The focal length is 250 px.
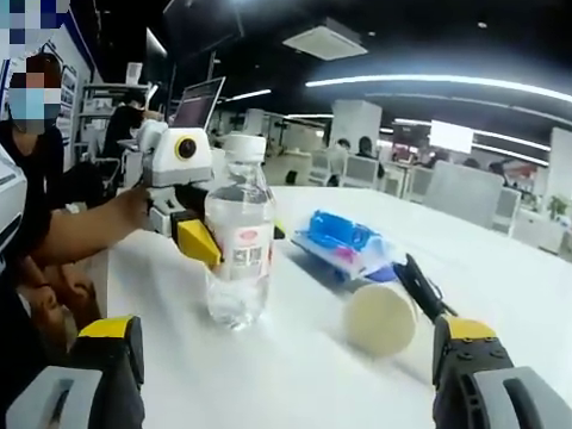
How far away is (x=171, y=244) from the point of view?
382mm

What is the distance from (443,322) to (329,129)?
535.4 cm

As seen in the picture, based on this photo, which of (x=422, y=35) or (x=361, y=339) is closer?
(x=361, y=339)

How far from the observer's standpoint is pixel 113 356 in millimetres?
63

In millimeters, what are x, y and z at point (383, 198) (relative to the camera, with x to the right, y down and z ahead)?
(445, -72, 1096)

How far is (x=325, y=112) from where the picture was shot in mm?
5229

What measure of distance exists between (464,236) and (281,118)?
5171 millimetres

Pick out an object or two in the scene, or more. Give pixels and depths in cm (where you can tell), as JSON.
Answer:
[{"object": "white table", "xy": [272, 417], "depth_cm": 13.9}, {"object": "paper cup", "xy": [379, 319], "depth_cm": 20.6}, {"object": "black cable", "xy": [417, 285]}, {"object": "blue wipes pack", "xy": [342, 242], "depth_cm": 34.3}]

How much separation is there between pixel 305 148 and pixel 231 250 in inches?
205.87

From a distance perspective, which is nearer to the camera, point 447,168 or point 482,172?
point 482,172

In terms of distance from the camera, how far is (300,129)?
18.142 ft

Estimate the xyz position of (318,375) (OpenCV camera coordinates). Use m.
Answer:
(0.028, 0.139, 0.184)

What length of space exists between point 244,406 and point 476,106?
5779 mm

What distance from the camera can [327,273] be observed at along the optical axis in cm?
37.0

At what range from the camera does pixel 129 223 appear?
31.1 cm

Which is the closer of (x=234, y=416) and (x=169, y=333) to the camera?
(x=234, y=416)

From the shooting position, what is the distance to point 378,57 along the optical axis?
342.3 cm

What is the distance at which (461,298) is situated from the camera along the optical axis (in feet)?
1.03
